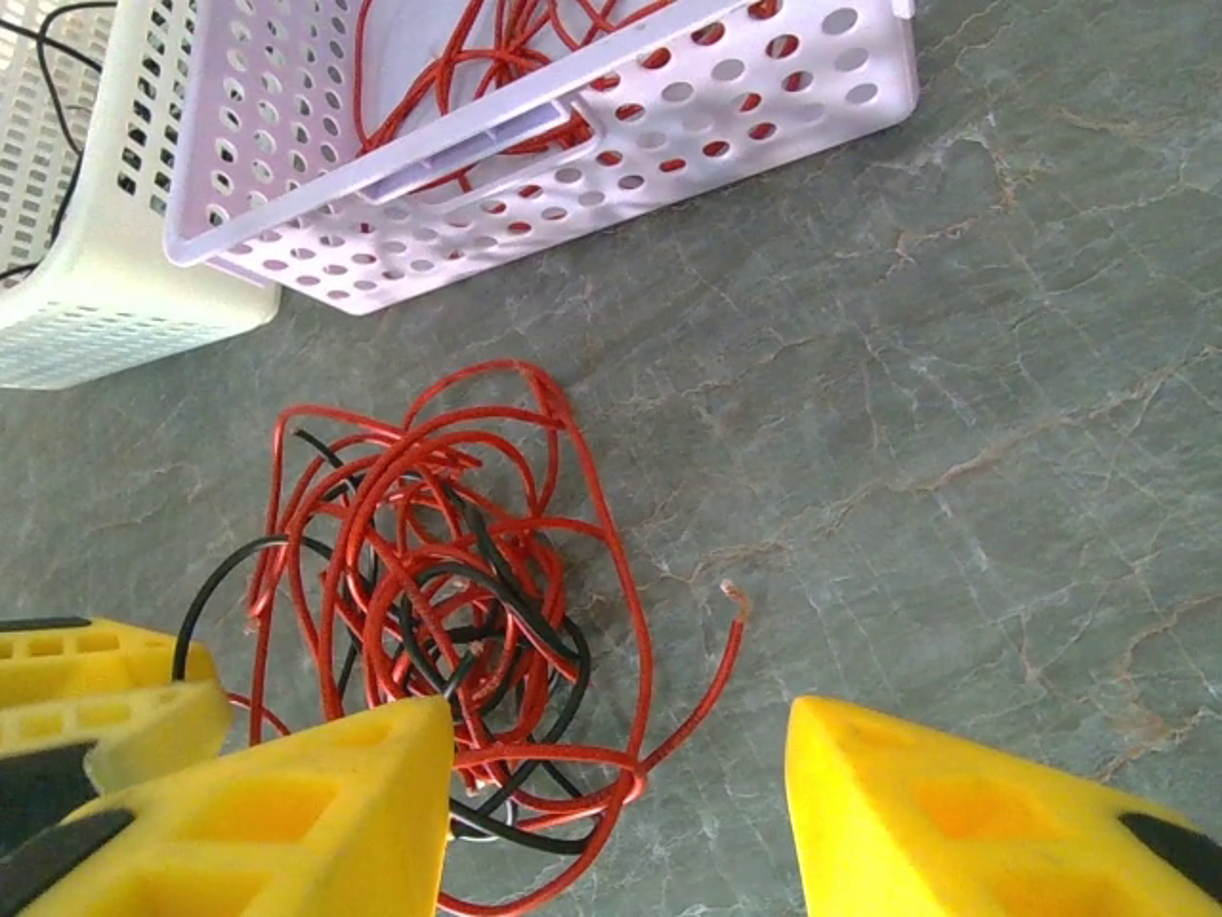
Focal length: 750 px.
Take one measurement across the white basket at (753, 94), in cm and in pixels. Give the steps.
Physical span ≈ 22.0 cm
Edge pixels: (180, 156), (799, 156)
Span in pixels = 799 − 180 = 619 px
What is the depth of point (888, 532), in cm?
20.2
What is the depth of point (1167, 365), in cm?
18.0
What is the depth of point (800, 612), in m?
0.208
